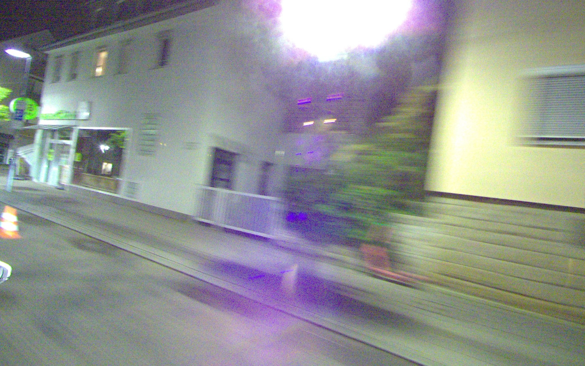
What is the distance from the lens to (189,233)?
8105 mm

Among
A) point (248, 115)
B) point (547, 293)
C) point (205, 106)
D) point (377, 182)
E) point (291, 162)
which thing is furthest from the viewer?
point (291, 162)

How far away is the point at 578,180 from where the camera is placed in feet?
16.2

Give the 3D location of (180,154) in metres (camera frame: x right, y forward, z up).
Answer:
(-3.91, 10.36, 1.21)

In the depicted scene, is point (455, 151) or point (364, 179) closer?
point (455, 151)

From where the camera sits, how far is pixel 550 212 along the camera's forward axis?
514cm

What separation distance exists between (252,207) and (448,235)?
5484 mm

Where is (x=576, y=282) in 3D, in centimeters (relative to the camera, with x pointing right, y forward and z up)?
(458, 487, -142)

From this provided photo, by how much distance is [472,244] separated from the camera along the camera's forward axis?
5668 millimetres

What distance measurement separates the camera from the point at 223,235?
847 cm

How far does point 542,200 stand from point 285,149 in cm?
985

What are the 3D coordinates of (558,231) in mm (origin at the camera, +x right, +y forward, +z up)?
(4448, 5053, -653)

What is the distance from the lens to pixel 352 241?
6.82 m

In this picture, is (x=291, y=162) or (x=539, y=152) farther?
(x=291, y=162)

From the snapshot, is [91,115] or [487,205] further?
[91,115]

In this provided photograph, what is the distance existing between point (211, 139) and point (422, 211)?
7.01m

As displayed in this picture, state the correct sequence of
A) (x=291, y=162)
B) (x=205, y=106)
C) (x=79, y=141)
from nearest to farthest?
(x=205, y=106) → (x=291, y=162) → (x=79, y=141)

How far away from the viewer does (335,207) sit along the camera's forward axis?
7165 mm

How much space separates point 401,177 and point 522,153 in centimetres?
217

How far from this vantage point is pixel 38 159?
53.8 ft

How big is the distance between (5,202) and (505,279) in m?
13.0

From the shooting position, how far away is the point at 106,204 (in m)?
11.5

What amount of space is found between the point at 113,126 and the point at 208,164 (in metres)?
5.61
